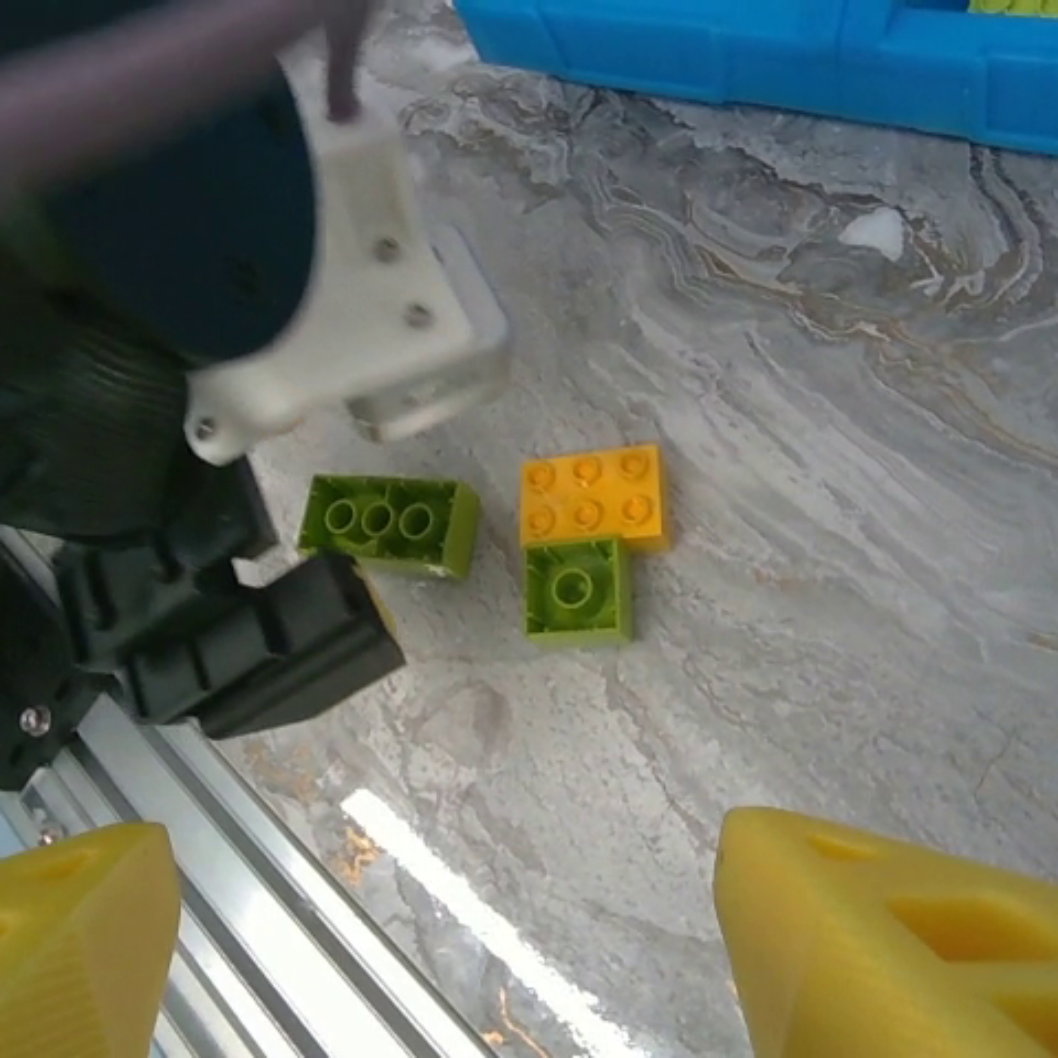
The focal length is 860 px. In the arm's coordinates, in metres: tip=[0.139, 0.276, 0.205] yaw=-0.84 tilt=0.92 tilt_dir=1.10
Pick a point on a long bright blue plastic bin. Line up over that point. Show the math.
Long bright blue plastic bin: at (1045, 87)
Spot straight below the gripper: (723, 873)
Offset right in the image ~ 0.123 m
Offset up in the image ~ 0.200 m
Image right, in the arm's axes = (cos(yaw), sin(yaw)) = (cos(-0.84), sin(-0.84)) = (0.667, -0.745)
Image up, in the arm's axes = (-sin(yaw), cos(yaw)) = (0.745, 0.667)
Move = offset right * image right + offset up * image up = 0.123 * (0.667, -0.745) + 0.200 * (0.745, 0.667) = (0.231, 0.042) m
Goal = tip + move = (0.139, 0.276) + (0.231, 0.042) = (0.370, 0.318) m
Length of the move = sqrt(0.231**2 + 0.042**2) = 0.235 m
Lined up before moving (within 0.02 m)? 0.235 >= 0.02, so no
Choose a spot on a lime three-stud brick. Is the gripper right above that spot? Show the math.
Lime three-stud brick: at (400, 523)
Spot straight below the gripper: (723, 873)
Offset right in the image ~ -0.092 m
Offset up in the image ~ 0.120 m
Image right, in the arm's axes = (cos(yaw), sin(yaw)) = (cos(-0.84), sin(-0.84)) = (0.667, -0.745)
Image up, in the arm's axes = (-sin(yaw), cos(yaw)) = (0.745, 0.667)
Move = offset right * image right + offset up * image up = -0.092 * (0.667, -0.745) + 0.120 * (0.745, 0.667) = (0.028, 0.149) m
Goal = tip + move = (0.139, 0.276) + (0.028, 0.149) = (0.167, 0.425) m
Length of the move = sqrt(0.028**2 + 0.149**2) = 0.152 m
Lined up (within 0.02 m)? 0.152 >= 0.02, so no
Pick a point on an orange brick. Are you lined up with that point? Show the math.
Orange brick: at (591, 494)
Spot straight below the gripper: (723, 873)
Offset right in the image ~ -0.023 m
Offset up in the image ~ 0.117 m
Image right, in the arm's axes = (cos(yaw), sin(yaw)) = (cos(-0.84), sin(-0.84)) = (0.667, -0.745)
Image up, in the arm's axes = (-sin(yaw), cos(yaw)) = (0.745, 0.667)
Move = offset right * image right + offset up * image up = -0.023 * (0.667, -0.745) + 0.117 * (0.745, 0.667) = (0.072, 0.095) m
Goal = tip + move = (0.139, 0.276) + (0.072, 0.095) = (0.211, 0.371) m
Length of the move = sqrt(0.072**2 + 0.095**2) = 0.119 m
Lined up (within 0.02 m)? 0.119 >= 0.02, so no
